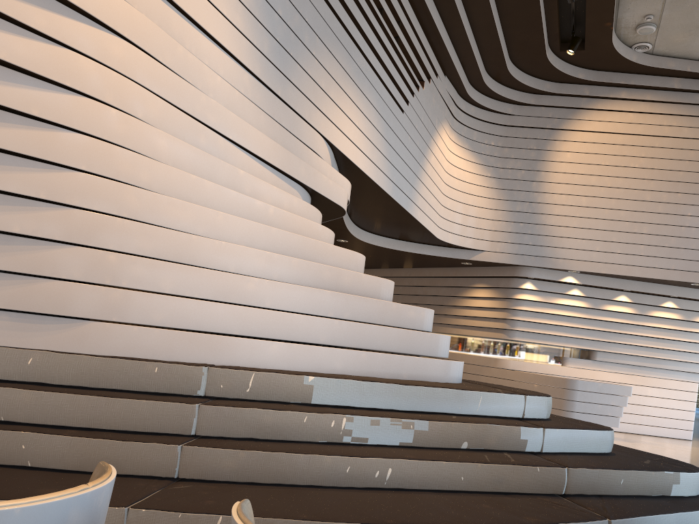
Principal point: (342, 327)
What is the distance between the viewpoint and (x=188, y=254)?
3350 millimetres

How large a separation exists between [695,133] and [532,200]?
2.76 meters

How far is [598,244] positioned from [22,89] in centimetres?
922

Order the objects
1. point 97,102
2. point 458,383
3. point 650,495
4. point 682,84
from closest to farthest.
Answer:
point 97,102 < point 650,495 < point 458,383 < point 682,84

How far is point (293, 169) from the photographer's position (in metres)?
4.72

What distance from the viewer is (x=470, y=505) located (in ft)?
10.1

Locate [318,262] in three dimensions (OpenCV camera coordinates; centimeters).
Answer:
(-17, -45, 422)

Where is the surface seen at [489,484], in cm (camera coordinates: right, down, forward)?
(82, 88, 337)

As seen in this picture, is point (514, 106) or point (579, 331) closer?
point (514, 106)

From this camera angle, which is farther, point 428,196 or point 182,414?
point 428,196

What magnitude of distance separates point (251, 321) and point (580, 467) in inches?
84.5

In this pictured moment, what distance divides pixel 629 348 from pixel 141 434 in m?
10.1

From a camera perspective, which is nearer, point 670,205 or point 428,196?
point 428,196

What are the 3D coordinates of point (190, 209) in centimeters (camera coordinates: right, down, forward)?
(-86, -67, 340)

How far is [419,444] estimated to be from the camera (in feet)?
11.5

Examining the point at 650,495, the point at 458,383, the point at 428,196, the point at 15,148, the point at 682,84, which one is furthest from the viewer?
the point at 682,84

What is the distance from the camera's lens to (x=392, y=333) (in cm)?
415

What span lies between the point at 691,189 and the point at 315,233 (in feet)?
26.4

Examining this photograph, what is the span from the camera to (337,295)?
12.9 ft

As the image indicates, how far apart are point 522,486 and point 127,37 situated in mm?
3214

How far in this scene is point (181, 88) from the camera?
11.4 ft

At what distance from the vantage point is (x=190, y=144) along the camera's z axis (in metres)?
3.52

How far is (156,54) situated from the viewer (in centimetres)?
327
